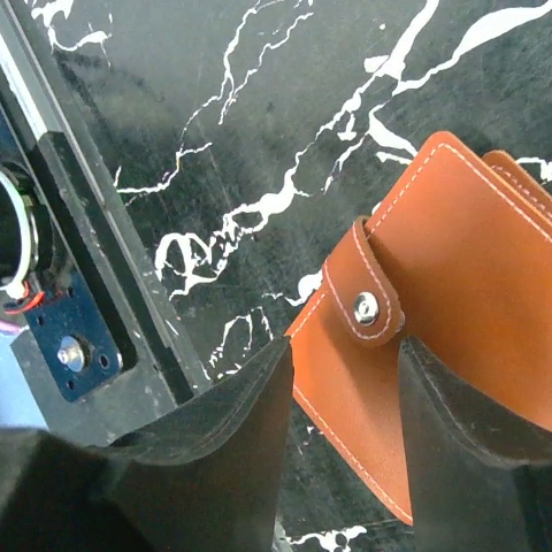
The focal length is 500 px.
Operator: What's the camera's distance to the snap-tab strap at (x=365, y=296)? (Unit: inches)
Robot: about 5.8 inches
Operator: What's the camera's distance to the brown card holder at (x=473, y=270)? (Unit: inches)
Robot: about 5.4 inches
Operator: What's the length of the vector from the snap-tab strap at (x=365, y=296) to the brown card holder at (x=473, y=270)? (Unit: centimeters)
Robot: about 3.2 centimeters
